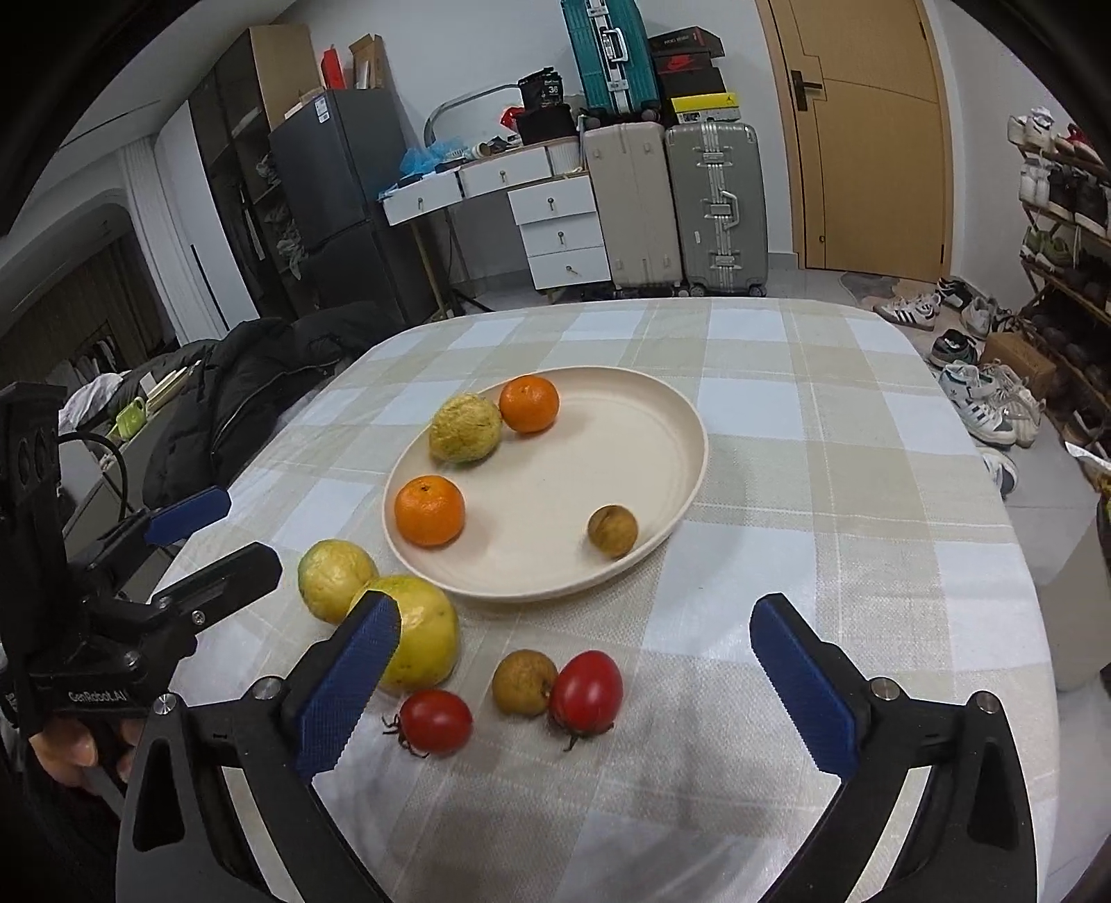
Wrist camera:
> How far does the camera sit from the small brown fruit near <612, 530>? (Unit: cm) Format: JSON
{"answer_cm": 20.8}
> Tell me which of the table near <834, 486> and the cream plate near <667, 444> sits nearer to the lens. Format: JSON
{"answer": "table"}
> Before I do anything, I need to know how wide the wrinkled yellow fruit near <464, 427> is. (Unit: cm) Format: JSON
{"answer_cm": 5.3}
